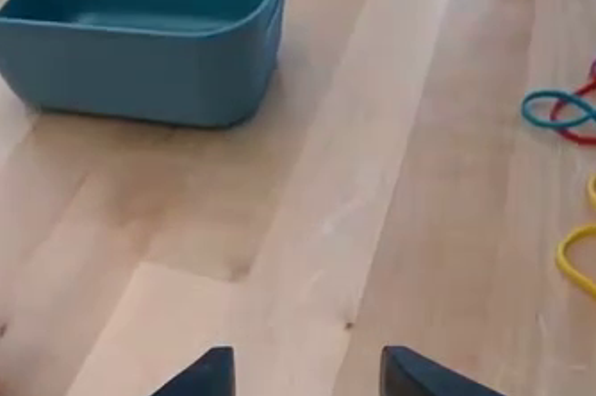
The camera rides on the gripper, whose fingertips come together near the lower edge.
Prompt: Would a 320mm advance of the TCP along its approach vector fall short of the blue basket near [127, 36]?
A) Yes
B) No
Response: B)

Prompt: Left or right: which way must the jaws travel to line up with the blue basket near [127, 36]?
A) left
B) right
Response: A)

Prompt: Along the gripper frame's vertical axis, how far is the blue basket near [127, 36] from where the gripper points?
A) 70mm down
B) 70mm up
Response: B)

